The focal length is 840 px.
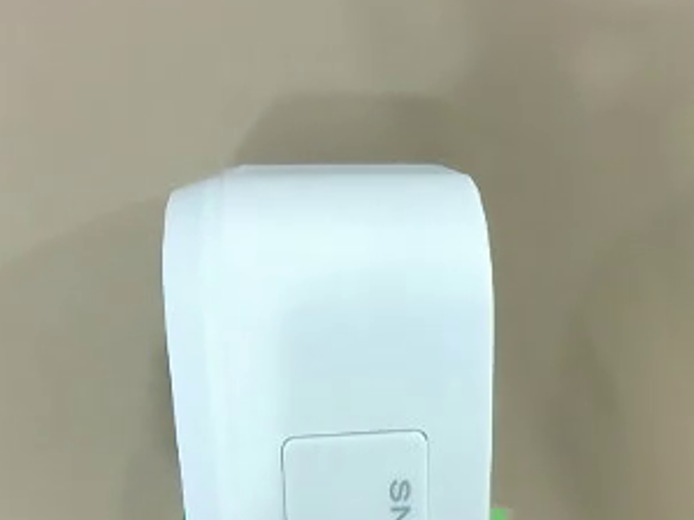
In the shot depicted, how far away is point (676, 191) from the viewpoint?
18.4cm

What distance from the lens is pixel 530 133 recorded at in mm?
185

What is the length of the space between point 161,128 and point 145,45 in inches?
0.80

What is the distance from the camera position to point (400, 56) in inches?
7.29

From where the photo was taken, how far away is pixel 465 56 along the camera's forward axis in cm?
18.4

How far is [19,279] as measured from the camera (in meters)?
0.203

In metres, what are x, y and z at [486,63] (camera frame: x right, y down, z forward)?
(0.031, -0.044, 0.184)

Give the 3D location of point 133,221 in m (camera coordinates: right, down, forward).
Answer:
(-0.051, -0.009, 0.198)

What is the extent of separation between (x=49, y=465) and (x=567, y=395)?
13.4 centimetres

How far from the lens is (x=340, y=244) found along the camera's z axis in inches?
4.19

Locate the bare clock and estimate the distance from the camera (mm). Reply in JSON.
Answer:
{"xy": [326, 398], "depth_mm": 108}

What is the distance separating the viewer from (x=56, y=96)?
0.194 metres

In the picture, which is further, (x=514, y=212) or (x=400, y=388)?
(x=514, y=212)

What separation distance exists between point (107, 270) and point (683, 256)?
13.7 centimetres

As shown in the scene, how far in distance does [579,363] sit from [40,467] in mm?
141

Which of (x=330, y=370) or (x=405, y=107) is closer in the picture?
(x=330, y=370)

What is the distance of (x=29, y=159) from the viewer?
0.198 m

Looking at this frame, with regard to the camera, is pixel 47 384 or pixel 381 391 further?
pixel 47 384
